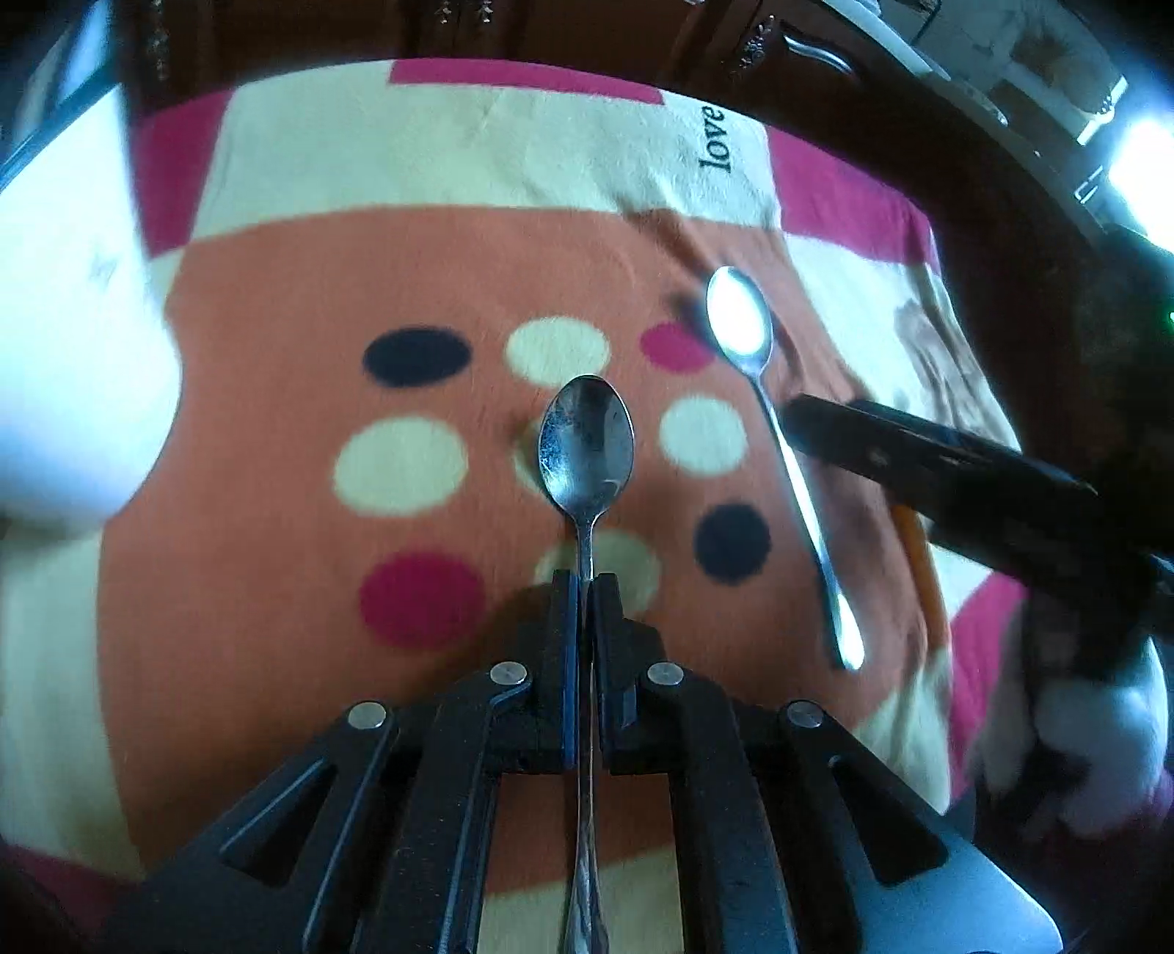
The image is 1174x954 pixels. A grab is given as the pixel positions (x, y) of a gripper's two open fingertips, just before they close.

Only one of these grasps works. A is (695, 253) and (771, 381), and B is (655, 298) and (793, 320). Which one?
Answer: B

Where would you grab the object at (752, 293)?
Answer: [[680, 306], [778, 319]]

